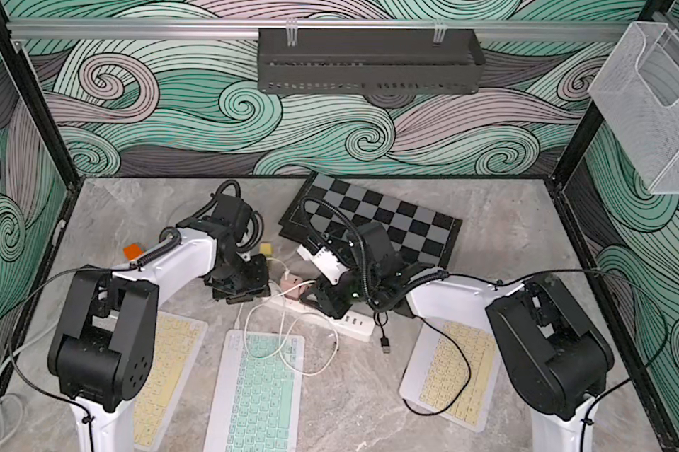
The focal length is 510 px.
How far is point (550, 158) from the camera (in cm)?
125.6
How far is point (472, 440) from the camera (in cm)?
84.9
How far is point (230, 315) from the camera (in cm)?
100.3
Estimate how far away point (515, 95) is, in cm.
111.9
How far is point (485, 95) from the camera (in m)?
1.11
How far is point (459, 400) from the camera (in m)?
0.88
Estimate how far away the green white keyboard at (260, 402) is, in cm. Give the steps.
Opposite edges: (216, 397), (304, 407)
Physical size ≈ 15.1 cm
Size in pixels = sqrt((304 - 216)^2 + (407 - 397)^2) = 89 px
Distance from the camera = focal length * physical size / size in pixels = 510 * 15.1 / 89 = 86.5 cm
